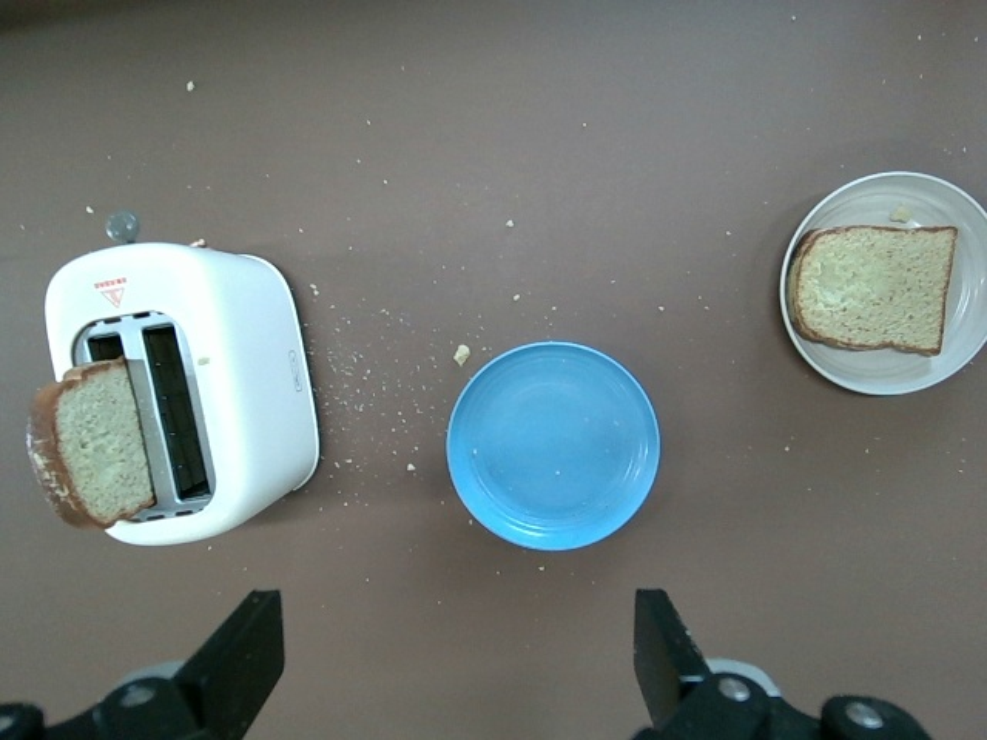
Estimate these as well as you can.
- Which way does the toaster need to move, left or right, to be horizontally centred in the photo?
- right
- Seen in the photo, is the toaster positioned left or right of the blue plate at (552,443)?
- left
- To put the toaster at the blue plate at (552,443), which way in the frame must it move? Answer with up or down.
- down
